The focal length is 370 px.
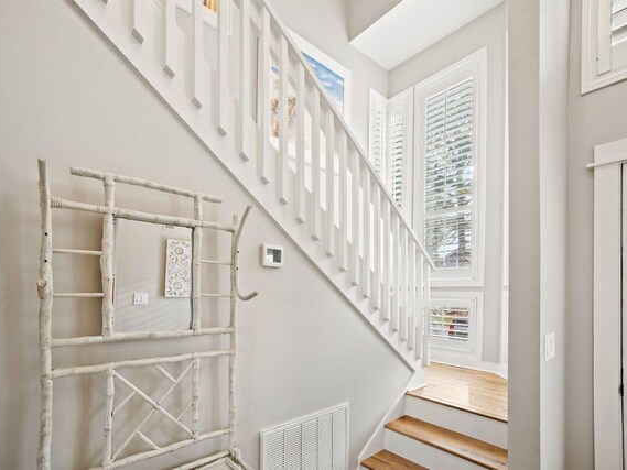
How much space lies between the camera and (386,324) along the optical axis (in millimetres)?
2563

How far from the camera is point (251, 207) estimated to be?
5.84 feet

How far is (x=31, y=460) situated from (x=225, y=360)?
729mm

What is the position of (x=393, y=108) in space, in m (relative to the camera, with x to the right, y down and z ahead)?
(0.95, -1.50, 4.33)

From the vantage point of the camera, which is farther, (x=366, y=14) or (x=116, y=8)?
(x=366, y=14)

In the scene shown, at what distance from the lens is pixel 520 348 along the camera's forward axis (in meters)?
1.63

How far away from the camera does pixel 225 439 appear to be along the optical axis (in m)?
1.69

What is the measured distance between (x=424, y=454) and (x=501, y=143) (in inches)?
103

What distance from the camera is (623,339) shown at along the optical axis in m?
1.65

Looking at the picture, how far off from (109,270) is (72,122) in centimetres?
55

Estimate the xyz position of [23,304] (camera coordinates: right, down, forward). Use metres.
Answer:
(-0.96, 0.23, 1.23)

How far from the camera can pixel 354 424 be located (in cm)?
233

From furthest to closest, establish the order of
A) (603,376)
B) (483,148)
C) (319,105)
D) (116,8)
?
(483,148) > (319,105) > (603,376) > (116,8)

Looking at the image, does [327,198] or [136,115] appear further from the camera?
[327,198]

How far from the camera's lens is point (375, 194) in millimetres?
2543

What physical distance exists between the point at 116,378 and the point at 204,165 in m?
0.93

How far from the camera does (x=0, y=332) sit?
1188 mm

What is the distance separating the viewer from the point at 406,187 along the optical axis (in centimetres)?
414

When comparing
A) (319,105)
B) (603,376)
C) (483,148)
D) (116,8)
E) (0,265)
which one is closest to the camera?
(0,265)

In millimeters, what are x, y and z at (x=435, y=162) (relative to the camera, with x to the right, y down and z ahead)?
(1297, -770, 3871)

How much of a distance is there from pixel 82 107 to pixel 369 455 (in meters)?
2.51

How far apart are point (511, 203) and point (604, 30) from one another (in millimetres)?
1007
